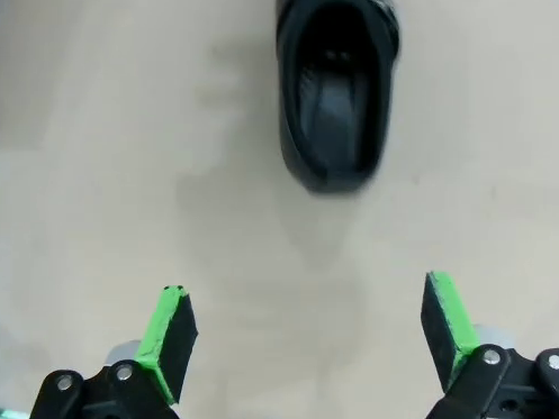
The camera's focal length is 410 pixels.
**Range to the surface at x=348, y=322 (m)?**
Approximately 0.361 m

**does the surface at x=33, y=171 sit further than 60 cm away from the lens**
No

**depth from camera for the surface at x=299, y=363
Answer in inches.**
Approximately 14.6 in

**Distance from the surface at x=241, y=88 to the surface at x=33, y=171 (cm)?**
Approximately 19.8 cm

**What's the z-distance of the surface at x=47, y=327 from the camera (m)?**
Approximately 0.353 m

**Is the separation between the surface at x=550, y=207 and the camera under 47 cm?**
Yes

